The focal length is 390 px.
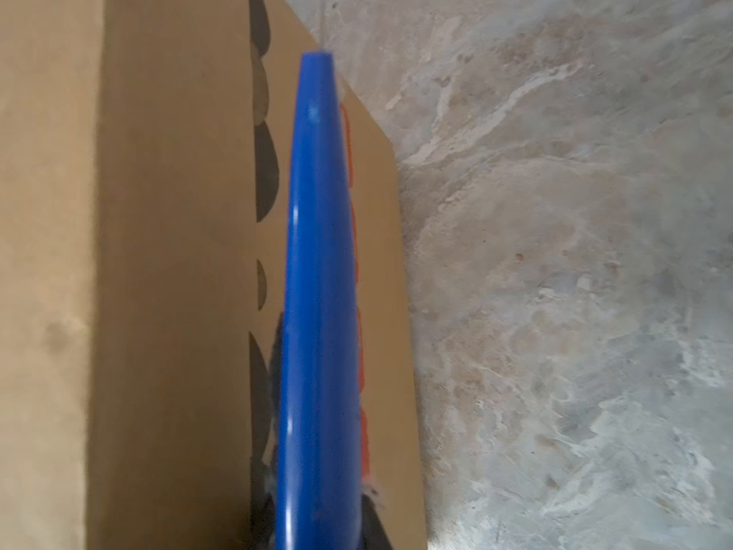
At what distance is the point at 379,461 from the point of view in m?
0.165

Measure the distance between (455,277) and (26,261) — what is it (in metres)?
0.196

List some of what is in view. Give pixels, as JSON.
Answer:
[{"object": "blue-handled cutter", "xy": [318, 313]}]

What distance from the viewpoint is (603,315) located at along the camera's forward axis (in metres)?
0.199

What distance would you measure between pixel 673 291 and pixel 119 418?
0.713 ft

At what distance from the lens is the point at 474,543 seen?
200mm

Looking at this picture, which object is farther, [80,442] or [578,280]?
[578,280]

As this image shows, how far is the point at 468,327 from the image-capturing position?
0.219 metres

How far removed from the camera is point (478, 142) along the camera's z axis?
23.3 cm

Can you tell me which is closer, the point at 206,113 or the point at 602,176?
the point at 206,113

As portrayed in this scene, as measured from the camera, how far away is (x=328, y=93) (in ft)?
0.256

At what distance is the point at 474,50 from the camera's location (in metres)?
0.242

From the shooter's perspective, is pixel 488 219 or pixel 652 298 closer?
pixel 652 298

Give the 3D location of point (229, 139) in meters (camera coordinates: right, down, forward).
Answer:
(-0.036, -0.032, 0.097)

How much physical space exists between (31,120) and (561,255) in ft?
0.698

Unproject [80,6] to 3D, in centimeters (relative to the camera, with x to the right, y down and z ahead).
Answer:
(-5.4, -4.7, 6.8)

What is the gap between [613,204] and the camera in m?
0.205

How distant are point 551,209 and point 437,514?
15.8cm
